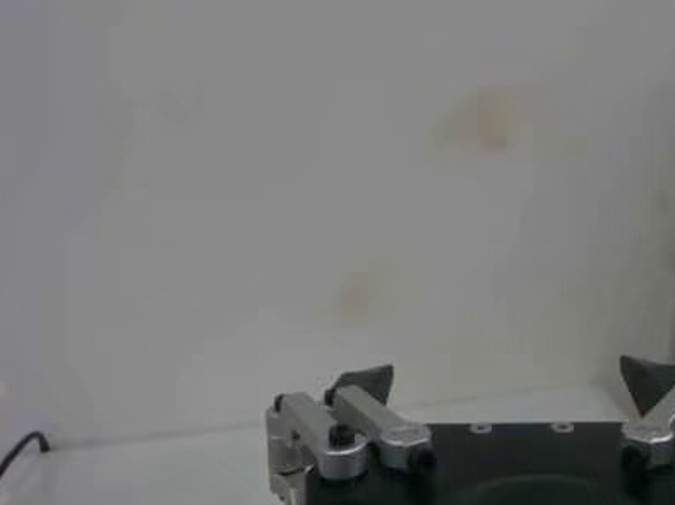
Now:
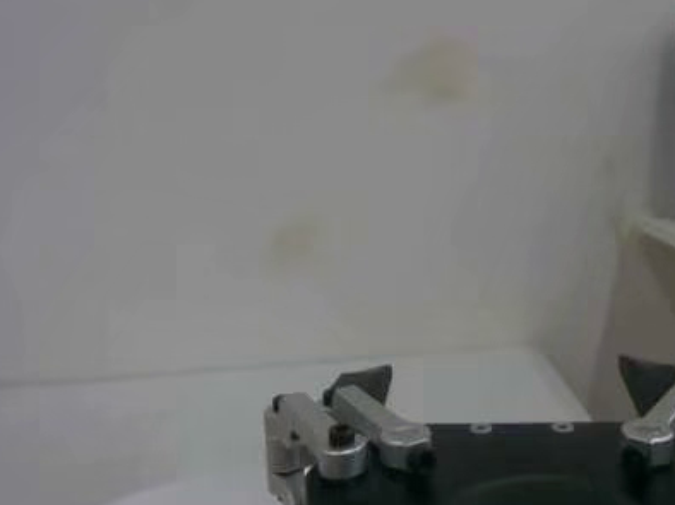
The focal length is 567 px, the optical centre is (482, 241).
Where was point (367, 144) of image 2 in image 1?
[422, 198]
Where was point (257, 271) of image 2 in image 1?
[325, 325]
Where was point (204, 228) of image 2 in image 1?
[275, 287]
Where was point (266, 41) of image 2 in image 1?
[324, 109]
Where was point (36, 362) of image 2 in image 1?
[130, 418]
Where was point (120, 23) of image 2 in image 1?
[194, 105]
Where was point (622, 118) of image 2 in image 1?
[672, 153]
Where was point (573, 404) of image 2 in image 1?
hidden
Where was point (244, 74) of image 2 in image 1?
[305, 141]
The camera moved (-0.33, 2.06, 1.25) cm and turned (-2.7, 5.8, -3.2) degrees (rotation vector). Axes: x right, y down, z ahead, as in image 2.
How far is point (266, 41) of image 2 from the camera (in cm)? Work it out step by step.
In image 1: (324, 109)
Lens distortion: small
Corrected for the turn = (324, 109) rotated by (2.7, -5.8, 3.2) degrees = (267, 65)
Parallax in y = 65 - 41 = 24 px
Pixels from centre = 65 - 241 = -176 px
Depth = (focal length · move down - pixels from centre · move ahead) / parallax = (567 · 2.06 - (-176) · 1.25) / 24 = (1168.02 - (-220)) / 24 = 1388.02 / 24 = 57.8 cm
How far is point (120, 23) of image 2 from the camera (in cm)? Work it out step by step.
In image 1: (194, 105)
Lens distortion: small
Corrected for the turn = (194, 105) rotated by (2.7, -5.8, 3.2) degrees = (123, 49)
Parallax in y = 49 - 23 = 26 px
Pixels from centre = 49 - 241 = -192 px
Depth = (focal length · move down - pixels from centre · move ahead) / parallax = (567 · 2.06 - (-192) · 1.25) / 26 = (1168.02 - (-240)) / 26 = 1408.02 / 26 = 54.2 cm
